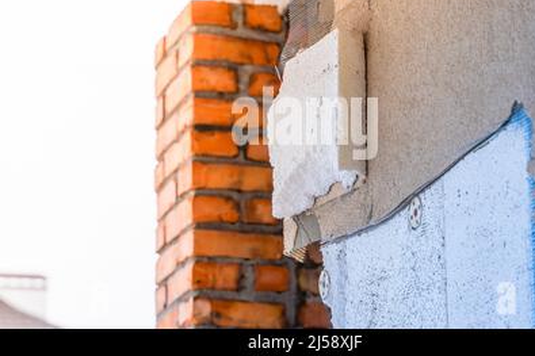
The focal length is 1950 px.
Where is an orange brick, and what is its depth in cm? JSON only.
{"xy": [228, 50], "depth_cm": 479.5}
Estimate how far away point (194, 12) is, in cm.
478.5
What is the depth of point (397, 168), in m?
3.50
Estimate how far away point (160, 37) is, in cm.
509.2
